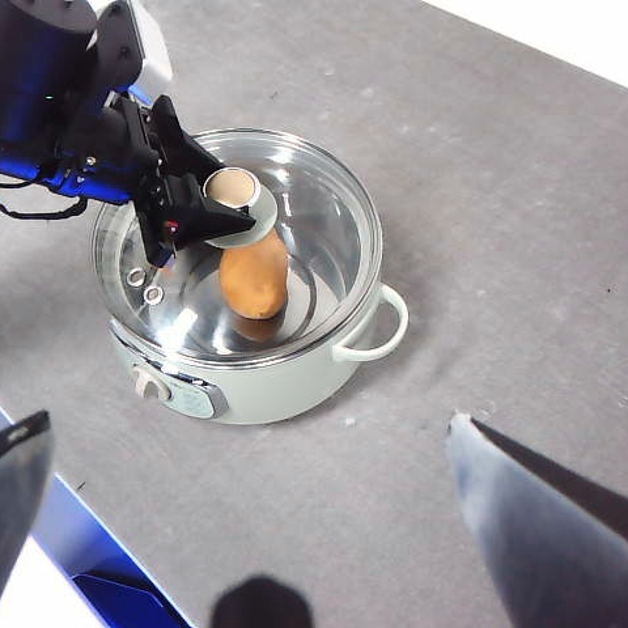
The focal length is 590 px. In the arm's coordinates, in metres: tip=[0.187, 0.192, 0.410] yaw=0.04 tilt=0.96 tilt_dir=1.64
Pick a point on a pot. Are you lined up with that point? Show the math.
Pot: at (223, 366)
Going straight down, the gripper lands: below the image
Gap right in the image: about -0.029 m
Gap up in the image: about 0.156 m
Image right, in the arm's axes = (cos(yaw), sin(yaw)) = (cos(0.04), sin(0.04)) = (0.999, 0.040)
Image up, in the arm's axes = (-sin(yaw), cos(yaw)) = (-0.040, 0.999)
Move = gap right * image right + gap up * image up = -0.029 * (0.999, 0.040) + 0.156 * (-0.040, 0.999) = (-0.035, 0.155) m
Target = tip + move = (0.187, 0.192) + (-0.035, 0.155) = (0.152, 0.347) m
Distance to move = sqrt((-0.035)^2 + 0.155^2) = 0.159 m
Lined up (within 0.02 m)? 0.159 >= 0.02, so no
